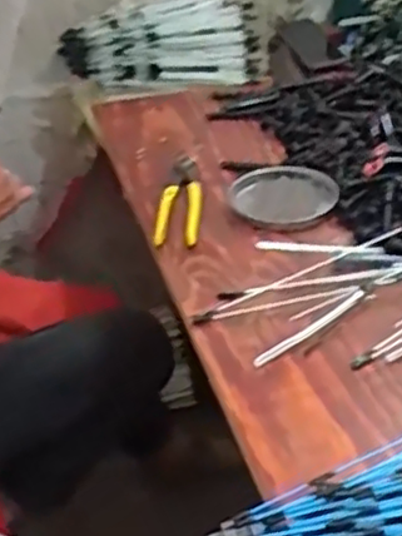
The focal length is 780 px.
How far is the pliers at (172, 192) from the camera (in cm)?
98.2
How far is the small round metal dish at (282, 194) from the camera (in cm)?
98.5
